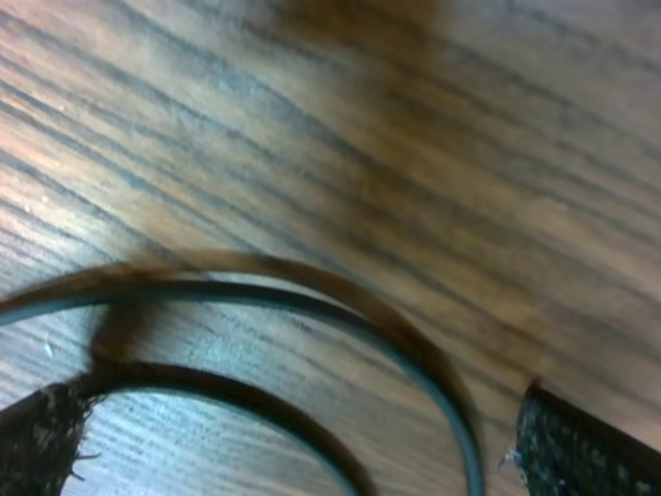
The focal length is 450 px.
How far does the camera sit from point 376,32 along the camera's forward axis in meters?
0.068

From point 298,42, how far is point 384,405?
76mm

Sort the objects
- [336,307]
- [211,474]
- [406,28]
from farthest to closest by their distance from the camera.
[211,474] → [336,307] → [406,28]

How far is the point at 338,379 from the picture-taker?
3.82 inches

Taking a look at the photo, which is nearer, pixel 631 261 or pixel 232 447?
pixel 631 261

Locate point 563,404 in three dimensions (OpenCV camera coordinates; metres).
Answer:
(0.044, 0.029, 0.086)

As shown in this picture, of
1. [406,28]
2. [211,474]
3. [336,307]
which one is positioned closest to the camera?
[406,28]

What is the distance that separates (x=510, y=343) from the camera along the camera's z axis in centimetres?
9.1

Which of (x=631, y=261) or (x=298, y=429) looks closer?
(x=631, y=261)

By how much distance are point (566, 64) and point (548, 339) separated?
0.168 ft

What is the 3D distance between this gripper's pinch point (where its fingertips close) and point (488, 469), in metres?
0.048

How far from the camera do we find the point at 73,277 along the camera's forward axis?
0.089m

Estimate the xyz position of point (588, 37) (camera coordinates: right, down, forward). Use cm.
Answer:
(3.8, -3.1, 6.7)

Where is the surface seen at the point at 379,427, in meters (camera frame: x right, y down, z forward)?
(0.011, 0.041, 0.103)

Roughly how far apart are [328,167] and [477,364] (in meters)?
0.051

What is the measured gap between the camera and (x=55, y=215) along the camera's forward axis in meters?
0.083

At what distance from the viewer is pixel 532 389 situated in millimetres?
94

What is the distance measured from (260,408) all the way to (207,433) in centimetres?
1.6

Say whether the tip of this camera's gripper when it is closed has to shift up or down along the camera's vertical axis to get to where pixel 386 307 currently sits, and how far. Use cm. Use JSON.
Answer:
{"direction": "up", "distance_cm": 2.3}

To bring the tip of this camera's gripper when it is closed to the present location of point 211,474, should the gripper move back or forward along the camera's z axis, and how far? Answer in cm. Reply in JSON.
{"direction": "forward", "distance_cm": 1.7}

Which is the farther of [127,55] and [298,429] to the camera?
[298,429]

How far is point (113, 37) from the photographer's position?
0.226ft

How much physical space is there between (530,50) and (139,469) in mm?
126

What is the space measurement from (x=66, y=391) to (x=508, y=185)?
0.301ft

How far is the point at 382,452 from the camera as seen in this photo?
0.348ft

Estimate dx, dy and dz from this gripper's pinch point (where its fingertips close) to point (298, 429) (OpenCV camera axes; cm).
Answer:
(-0.2, 0.8, 0.9)

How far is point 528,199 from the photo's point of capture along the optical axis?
3.08 inches
